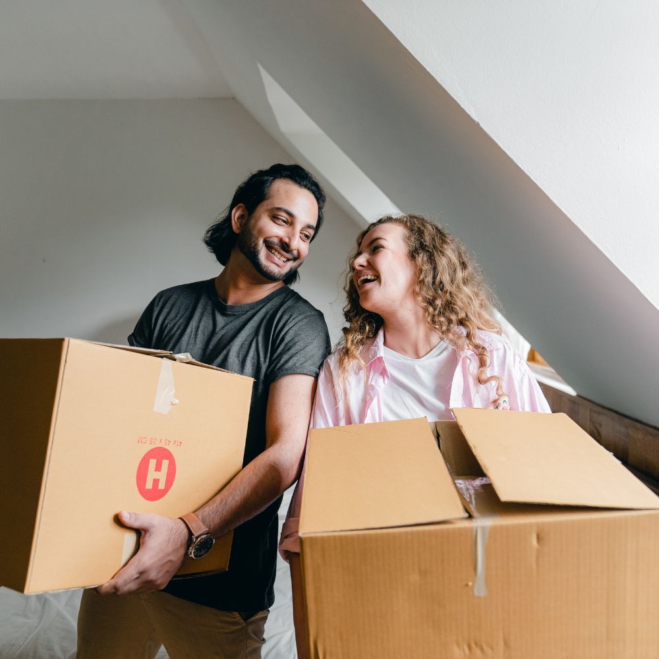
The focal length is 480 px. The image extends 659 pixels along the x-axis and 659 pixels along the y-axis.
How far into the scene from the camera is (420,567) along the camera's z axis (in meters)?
0.48

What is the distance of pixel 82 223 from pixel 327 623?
111 inches

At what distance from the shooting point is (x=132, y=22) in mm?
2016

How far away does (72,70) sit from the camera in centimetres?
240

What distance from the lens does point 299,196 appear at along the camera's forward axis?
1.24m

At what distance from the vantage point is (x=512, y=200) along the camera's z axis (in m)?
1.09

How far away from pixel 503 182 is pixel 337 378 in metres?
0.56

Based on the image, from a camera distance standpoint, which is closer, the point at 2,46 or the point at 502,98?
the point at 502,98

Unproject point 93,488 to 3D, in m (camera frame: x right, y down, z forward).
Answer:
(-0.33, 0.23, 0.69)

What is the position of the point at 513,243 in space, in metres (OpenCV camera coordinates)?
(0.50, -0.23, 1.32)

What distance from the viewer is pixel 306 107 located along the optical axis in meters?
1.91

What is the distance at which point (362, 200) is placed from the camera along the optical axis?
2492 mm

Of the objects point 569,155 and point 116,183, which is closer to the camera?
point 569,155

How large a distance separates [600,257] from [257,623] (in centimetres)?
103

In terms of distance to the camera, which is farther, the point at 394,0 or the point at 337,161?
the point at 337,161

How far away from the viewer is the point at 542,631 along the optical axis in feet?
1.59

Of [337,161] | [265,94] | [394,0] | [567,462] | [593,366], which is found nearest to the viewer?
[567,462]

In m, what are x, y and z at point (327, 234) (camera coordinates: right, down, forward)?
(-0.01, -0.55, 2.80)

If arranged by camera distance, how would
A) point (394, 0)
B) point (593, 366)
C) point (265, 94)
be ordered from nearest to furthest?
point (394, 0) < point (593, 366) < point (265, 94)

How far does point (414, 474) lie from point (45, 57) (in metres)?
2.65

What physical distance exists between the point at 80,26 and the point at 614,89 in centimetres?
209

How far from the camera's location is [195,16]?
1.93m

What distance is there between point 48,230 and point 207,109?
114cm
